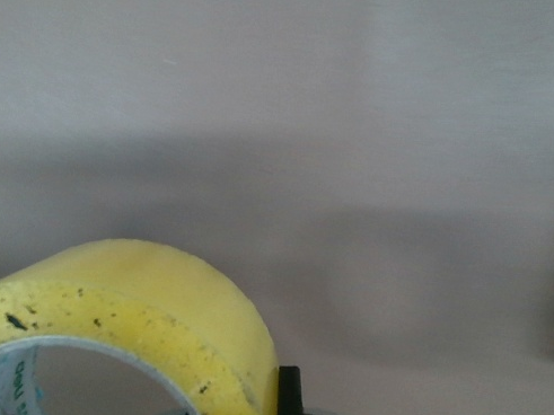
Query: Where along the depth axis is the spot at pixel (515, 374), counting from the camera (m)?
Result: 0.298m
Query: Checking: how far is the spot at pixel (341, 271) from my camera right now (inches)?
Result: 12.0in
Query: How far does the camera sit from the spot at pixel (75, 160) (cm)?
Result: 31.9cm
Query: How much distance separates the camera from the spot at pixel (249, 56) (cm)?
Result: 28.9cm
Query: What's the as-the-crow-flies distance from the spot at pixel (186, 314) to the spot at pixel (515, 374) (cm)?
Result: 28.1cm
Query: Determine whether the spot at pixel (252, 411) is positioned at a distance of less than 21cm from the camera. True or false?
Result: true
